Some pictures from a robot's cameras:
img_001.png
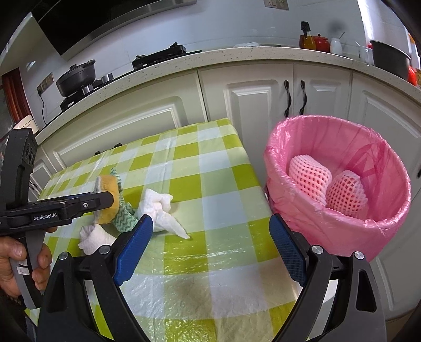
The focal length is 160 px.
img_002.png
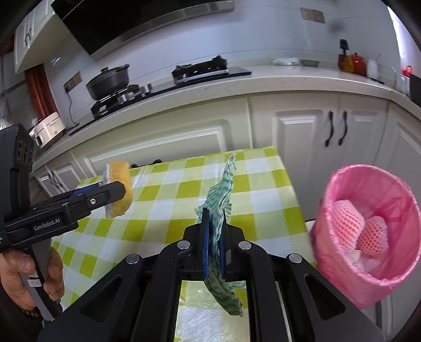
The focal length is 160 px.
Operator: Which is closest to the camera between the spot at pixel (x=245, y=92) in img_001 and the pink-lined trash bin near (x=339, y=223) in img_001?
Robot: the pink-lined trash bin near (x=339, y=223) in img_001
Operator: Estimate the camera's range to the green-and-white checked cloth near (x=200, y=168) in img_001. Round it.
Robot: 0.30 m
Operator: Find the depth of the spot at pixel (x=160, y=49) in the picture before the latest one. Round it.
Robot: 0.72 m
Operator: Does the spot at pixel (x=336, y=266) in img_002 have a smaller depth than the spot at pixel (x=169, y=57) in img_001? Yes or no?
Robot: yes
